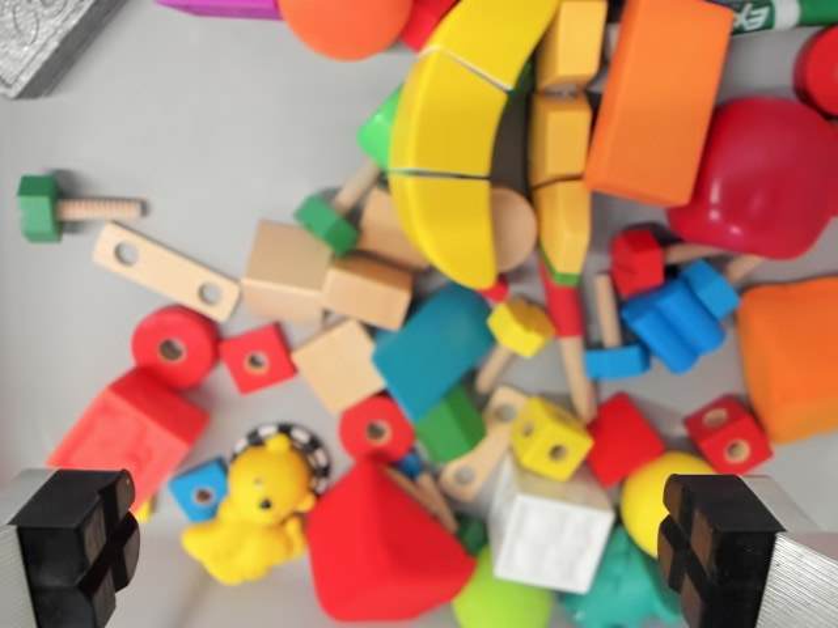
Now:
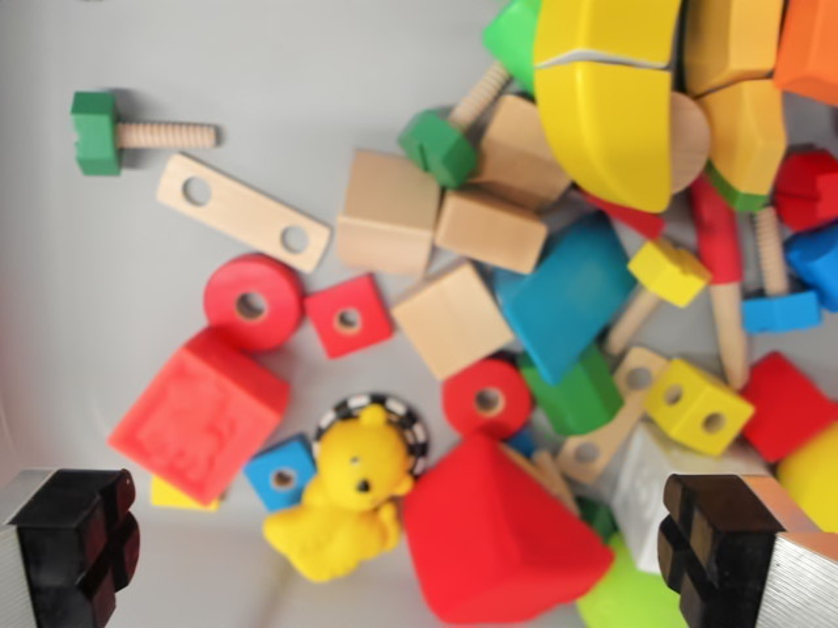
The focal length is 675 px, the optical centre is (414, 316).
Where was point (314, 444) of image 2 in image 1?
[230, 466]
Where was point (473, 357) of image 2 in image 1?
[360, 395]
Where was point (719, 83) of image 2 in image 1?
[544, 181]
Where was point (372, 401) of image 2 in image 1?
[279, 430]
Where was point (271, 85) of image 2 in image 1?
[188, 168]
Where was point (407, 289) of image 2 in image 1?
[308, 336]
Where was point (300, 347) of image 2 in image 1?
[215, 384]
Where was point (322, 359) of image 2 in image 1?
[235, 394]
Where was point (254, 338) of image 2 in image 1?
[175, 376]
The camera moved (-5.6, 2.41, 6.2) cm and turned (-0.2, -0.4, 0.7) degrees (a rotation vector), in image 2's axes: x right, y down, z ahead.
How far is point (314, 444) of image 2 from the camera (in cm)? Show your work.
Match in image 1: (230, 466)
Lens distortion: small
Corrected for the turn = (230, 466) rotated by (0.2, 0.4, -0.7) degrees = (237, 465)
Disparity in x = 237 - 314 = -77 px
Pixels from centre = 237 - 414 = -177 px
Depth = (focal length · move right - pixels from centre · move ahead) / disparity = (675 · (-5.6) - (-177) · 6.2) / (-77) = (-3780 - (-1097.4)) / (-77) = -2682.6 / (-77) = 34.8 cm
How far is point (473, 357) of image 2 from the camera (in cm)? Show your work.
Match in image 1: (360, 395)
Lens distortion: small
Corrected for the turn = (360, 395) rotated by (0.2, 0.4, -0.7) degrees = (366, 393)
Disparity in x = 366 - 473 = -107 px
Pixels from centre = 366 - 414 = -48 px
Depth = (focal length · move right - pixels from centre · move ahead) / disparity = (675 · (-5.6) - (-48) · 6.2) / (-107) = (-3780 - (-297.6)) / (-107) = -3482.4 / (-107) = 32.5 cm
